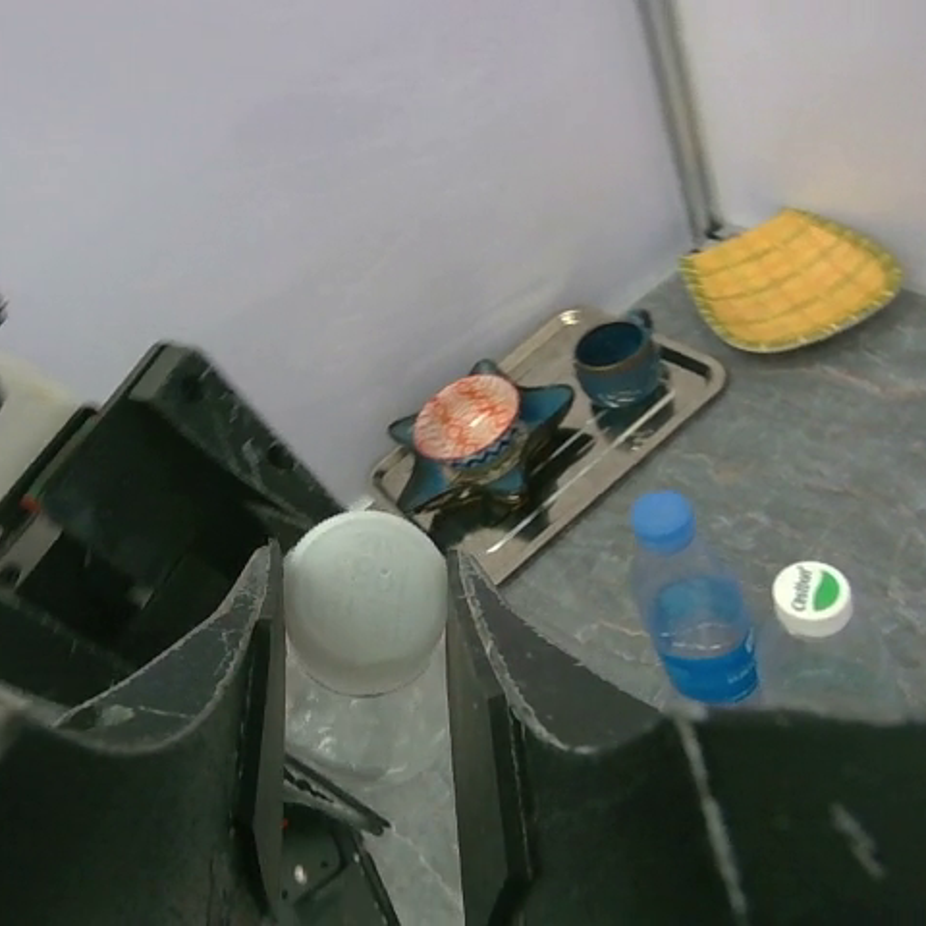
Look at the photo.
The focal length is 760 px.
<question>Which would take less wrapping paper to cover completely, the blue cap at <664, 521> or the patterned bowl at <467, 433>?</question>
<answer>the blue cap</answer>
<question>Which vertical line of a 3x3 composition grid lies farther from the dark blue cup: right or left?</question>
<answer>left</answer>
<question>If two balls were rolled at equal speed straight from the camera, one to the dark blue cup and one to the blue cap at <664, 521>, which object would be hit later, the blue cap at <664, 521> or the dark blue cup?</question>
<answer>the dark blue cup</answer>
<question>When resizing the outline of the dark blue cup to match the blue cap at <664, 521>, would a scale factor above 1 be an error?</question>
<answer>yes</answer>
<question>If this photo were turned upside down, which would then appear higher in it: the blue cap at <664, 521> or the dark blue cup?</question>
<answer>the blue cap</answer>
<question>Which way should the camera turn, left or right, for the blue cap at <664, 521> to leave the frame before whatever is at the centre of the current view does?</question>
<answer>left</answer>
